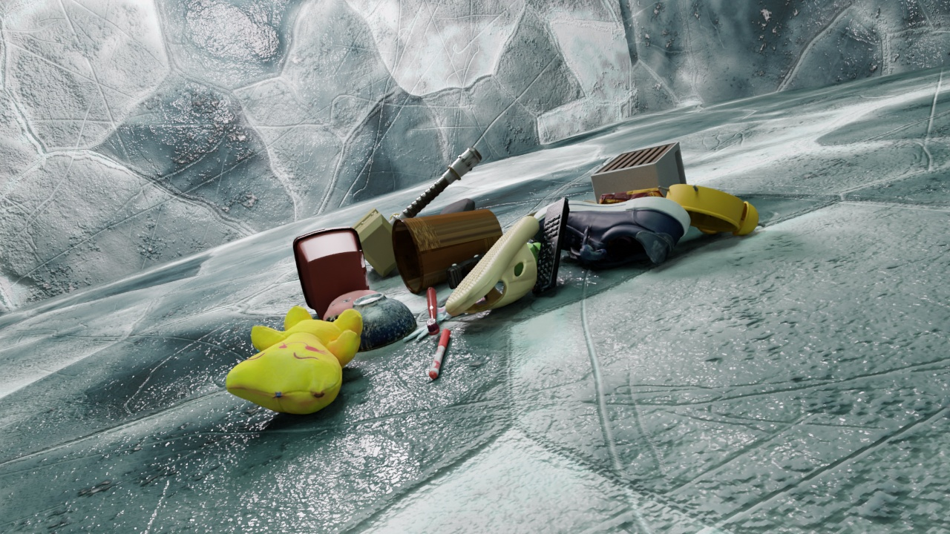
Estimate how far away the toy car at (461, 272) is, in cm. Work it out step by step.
Opposite edges: (481, 254), (450, 289)
Actual size across the line of sight ≈ 7.8 cm
Size in the image = √((481 - 450)² + (289 - 254)²) = 47 px
Focal length ≈ 680 px
Distance = focal length × actual size / size in the image = 680 × 7.8 / 47 = 112.9 cm
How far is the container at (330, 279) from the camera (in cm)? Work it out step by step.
Opposite edges: (306, 233), (325, 319)
Actual size across the line of sight ≈ 15.6 cm
Size in the image = √((325 - 306)² + (319 - 233)²) = 88 px
Distance = focal length × actual size / size in the image = 680 × 15.6 / 88 = 120.5 cm
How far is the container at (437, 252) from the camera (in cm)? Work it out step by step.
Opposite edges: (393, 252), (502, 235)
Actual size across the line of sight ≈ 19.5 cm
Size in the image = √((502 - 393)² + (252 - 235)²) = 110 px
Distance = focal length × actual size / size in the image = 680 × 19.5 / 110 = 120.5 cm
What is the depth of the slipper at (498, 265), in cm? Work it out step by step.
Opposite edges: (538, 220), (450, 315)
Actual size across the line of sight ≈ 18.8 cm
Size in the image = √((538 - 450)² + (315 - 220)²) = 129 px
Distance = focal length × actual size / size in the image = 680 × 18.8 / 129 = 99.1 cm
